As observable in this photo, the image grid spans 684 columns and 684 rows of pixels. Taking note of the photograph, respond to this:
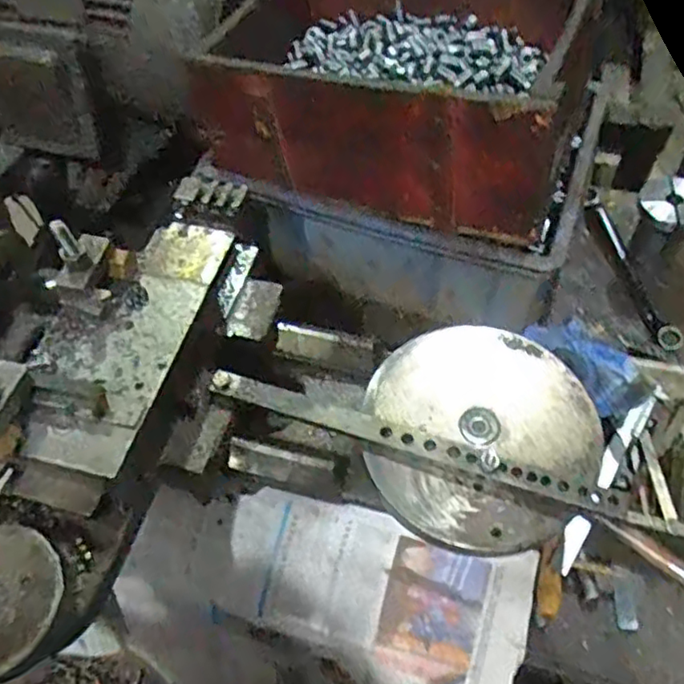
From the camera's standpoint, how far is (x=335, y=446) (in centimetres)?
55.3

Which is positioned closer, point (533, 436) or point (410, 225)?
point (533, 436)

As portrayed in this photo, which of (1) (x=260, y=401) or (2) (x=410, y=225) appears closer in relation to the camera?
(1) (x=260, y=401)

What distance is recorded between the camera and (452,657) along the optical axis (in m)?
0.545

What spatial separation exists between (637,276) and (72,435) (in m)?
0.648

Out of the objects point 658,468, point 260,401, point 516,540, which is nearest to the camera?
point 516,540

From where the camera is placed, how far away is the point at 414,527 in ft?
1.558

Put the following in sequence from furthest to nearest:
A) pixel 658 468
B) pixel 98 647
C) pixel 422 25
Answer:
pixel 98 647 → pixel 422 25 → pixel 658 468

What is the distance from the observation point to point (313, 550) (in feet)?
1.897

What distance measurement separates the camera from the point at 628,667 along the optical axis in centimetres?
115.6

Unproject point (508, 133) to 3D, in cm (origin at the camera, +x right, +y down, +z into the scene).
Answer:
(14.3, -17.9, 54.7)

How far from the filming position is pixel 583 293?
0.770m

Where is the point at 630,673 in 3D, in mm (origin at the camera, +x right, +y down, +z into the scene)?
(518, 595, 1152)

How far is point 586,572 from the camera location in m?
0.567

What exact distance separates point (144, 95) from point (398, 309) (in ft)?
1.230

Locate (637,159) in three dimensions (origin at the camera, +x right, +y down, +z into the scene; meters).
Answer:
(0.450, -0.278, 0.968)

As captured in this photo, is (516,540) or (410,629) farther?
(410,629)

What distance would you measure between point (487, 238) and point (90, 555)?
1.477ft

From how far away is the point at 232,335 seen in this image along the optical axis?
0.568m

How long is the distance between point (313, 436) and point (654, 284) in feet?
1.591

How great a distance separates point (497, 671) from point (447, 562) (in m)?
0.095

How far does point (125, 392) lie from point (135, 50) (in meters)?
0.406

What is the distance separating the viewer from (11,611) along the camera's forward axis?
42.4 cm
